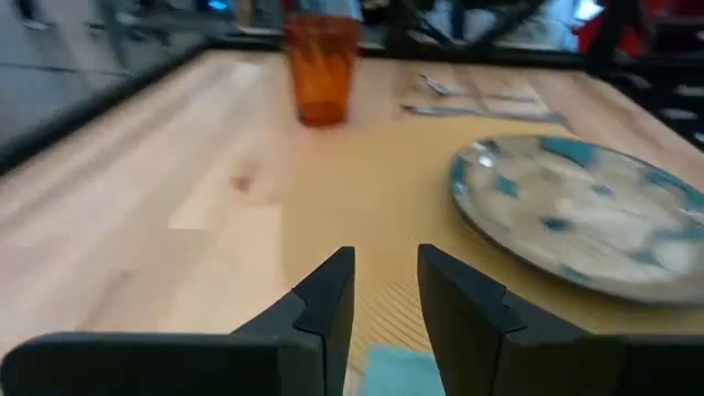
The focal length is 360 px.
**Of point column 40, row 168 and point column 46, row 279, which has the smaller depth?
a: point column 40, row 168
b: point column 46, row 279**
b: point column 46, row 279

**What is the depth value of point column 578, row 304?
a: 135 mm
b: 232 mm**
b: 232 mm

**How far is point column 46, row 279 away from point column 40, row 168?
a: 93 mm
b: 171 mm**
b: 171 mm

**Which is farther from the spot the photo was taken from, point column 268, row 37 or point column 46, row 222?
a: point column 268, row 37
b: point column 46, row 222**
a: point column 268, row 37

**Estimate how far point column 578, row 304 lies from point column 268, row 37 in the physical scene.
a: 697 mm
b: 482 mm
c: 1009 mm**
a: 697 mm

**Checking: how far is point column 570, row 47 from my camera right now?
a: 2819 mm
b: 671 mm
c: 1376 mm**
b: 671 mm

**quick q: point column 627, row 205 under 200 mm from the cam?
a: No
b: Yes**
a: No

